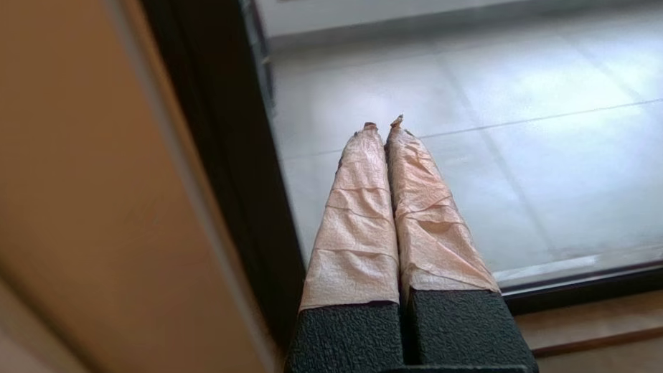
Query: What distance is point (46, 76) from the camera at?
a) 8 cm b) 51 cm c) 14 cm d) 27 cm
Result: b
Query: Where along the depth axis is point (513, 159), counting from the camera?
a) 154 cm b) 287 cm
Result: a
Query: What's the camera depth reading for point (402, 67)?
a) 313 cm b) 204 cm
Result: b
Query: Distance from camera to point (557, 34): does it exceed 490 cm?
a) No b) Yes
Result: a
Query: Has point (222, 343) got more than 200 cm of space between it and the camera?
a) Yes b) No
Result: b
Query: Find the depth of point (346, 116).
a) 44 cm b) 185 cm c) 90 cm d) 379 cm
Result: b
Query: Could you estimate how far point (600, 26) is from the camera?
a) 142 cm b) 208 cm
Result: b
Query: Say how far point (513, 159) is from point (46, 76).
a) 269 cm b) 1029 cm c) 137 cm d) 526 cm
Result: c
